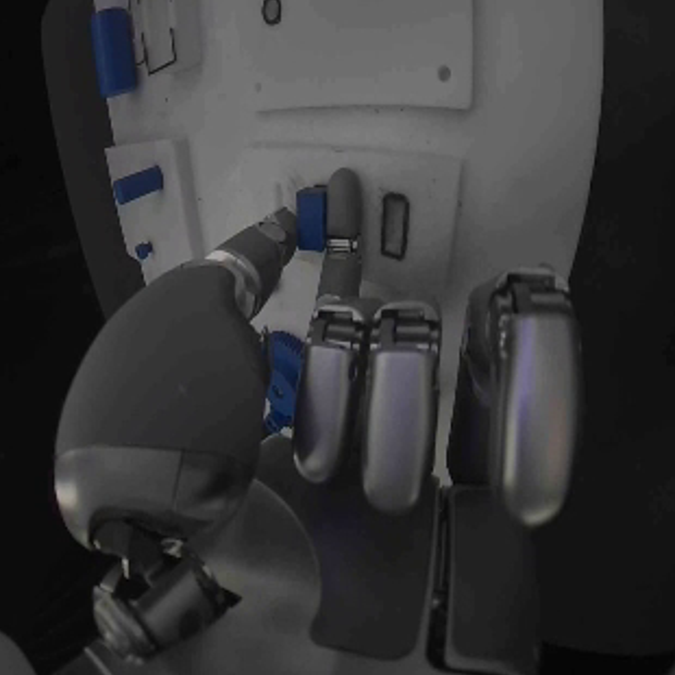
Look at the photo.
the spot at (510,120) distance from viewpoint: 9.0 cm
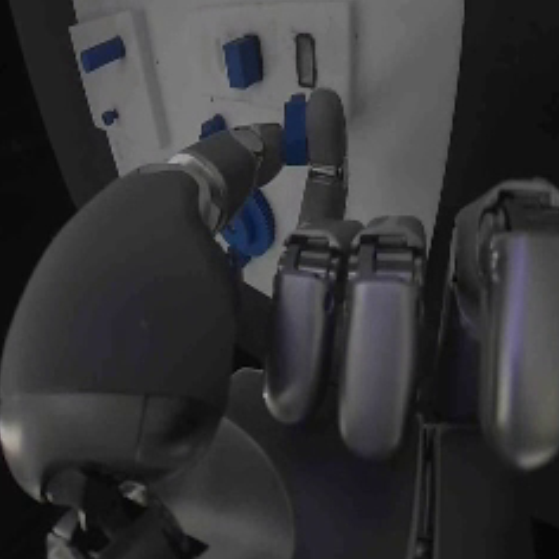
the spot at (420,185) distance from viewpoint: 16.2 cm
